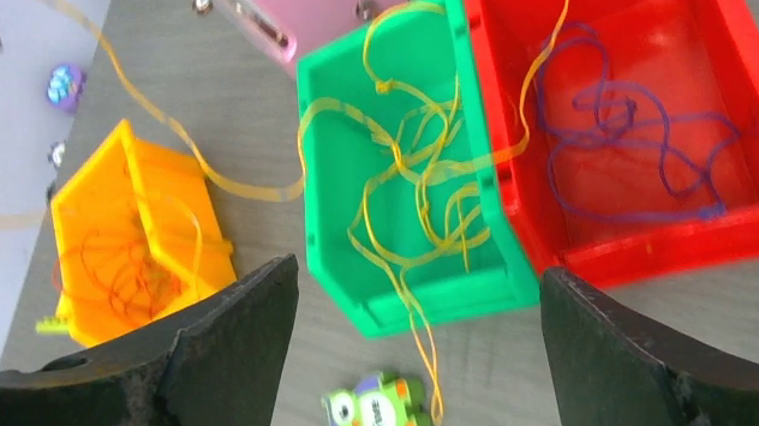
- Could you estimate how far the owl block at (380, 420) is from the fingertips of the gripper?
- 0.208 meters
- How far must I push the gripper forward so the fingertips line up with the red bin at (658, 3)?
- 0.211 meters
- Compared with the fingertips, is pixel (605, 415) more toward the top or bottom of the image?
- bottom
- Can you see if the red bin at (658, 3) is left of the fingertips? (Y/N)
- N
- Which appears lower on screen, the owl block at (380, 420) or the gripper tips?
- the owl block at (380, 420)
